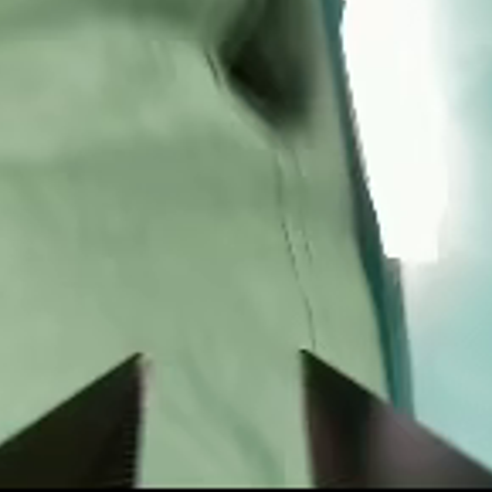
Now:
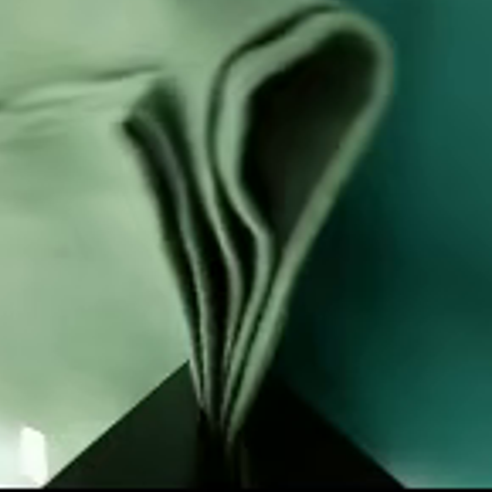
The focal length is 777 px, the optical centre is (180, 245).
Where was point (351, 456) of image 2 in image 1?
on the gripper
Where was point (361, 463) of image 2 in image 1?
on the gripper
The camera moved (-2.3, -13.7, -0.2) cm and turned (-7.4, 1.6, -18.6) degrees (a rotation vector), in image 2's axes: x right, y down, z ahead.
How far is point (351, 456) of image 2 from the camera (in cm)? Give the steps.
In image 1: it moves with the camera, so can't triangulate
Estimated depth ≈ 11.4 cm
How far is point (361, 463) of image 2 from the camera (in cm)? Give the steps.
In image 1: it moves with the camera, so can't triangulate
Estimated depth ≈ 11.3 cm
